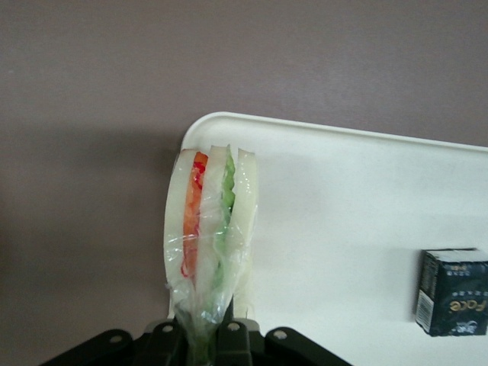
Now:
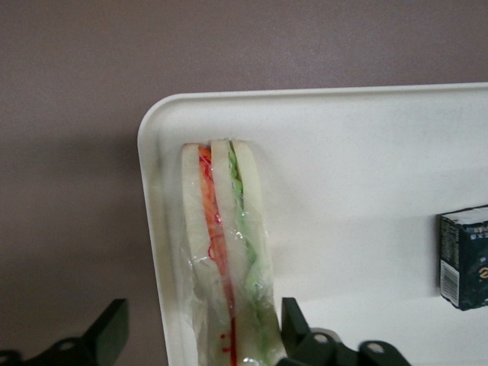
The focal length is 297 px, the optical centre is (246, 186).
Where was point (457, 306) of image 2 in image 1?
[428, 331]
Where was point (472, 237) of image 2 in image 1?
[448, 273]
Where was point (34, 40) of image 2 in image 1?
[113, 47]
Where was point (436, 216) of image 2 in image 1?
[421, 251]
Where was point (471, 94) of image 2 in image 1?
[465, 153]
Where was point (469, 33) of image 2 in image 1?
[469, 104]
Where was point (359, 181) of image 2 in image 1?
[361, 210]
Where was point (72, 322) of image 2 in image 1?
[89, 290]
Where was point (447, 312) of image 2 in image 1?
[419, 336]
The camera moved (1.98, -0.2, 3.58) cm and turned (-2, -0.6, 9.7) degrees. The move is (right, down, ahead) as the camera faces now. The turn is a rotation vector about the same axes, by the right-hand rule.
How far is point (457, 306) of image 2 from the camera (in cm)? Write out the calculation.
Match in image 1: (428, 331)
Lens distortion: small
With the camera's turn undone = (428, 331) rotated by (2, 0.6, -9.7) degrees = (450, 287)
Disparity in y = 287 − 306 = -19 px
Pixels from centre = 287 − 186 = 101 px
Depth = (focal length × move down − pixels from centre × move ahead) / disparity = (297 × (-0.2) − 101 × 3.58) / (-19) = (-59.4 − 361.58) / (-19) = -420.98 / (-19) = 22.2 cm
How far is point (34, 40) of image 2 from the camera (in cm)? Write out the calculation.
Match in image 1: (113, 47)
Lens distortion: small
With the camera's turn undone = (113, 47) rotated by (2, 0.6, -9.7) degrees = (92, 60)
Disparity in x = 92 − 34 = 58 px
Pixels from centre = 92 − 246 = -154 px
Depth = (focal length × move right − pixels from centre × move ahead) / disparity = (297 × 1.98 − (-154) × 3.58) / 58 = (588.06 − (-551.32)) / 58 = 1139.38 / 58 = 19.6 cm
